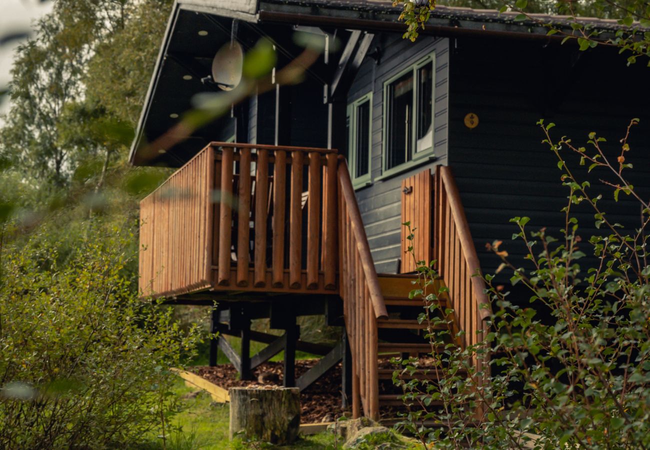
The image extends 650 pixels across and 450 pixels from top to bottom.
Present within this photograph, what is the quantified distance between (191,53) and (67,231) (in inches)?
407

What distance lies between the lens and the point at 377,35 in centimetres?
1095

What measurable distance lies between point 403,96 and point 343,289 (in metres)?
2.93

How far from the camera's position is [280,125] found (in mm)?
9344

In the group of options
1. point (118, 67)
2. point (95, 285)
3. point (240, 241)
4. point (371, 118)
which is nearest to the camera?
point (95, 285)

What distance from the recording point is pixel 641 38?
891 cm

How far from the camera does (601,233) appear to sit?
9328 mm

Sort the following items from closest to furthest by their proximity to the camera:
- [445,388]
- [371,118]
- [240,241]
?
[445,388]
[240,241]
[371,118]

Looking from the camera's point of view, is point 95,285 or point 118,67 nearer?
point 95,285

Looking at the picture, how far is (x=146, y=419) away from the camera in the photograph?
6371 mm

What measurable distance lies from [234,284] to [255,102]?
4.68 meters

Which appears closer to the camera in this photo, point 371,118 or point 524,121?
point 524,121

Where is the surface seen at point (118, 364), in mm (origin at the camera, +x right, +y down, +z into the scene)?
(-1366, 923, 5875)

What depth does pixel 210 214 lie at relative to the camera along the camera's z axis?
8.14 m

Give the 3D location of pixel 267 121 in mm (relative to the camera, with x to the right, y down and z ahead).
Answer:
(-785, -1422, 12188)

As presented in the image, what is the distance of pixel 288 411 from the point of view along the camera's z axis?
724 centimetres

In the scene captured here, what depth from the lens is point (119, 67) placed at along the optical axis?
85.4 ft

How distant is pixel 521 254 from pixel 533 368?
5347mm

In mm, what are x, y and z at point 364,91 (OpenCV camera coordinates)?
(503, -1707, 11391)

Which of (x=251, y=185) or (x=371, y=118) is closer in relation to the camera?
(x=251, y=185)

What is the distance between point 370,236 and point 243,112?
113 inches

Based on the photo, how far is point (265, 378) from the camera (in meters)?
11.8

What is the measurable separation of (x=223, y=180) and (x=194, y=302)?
4006 mm
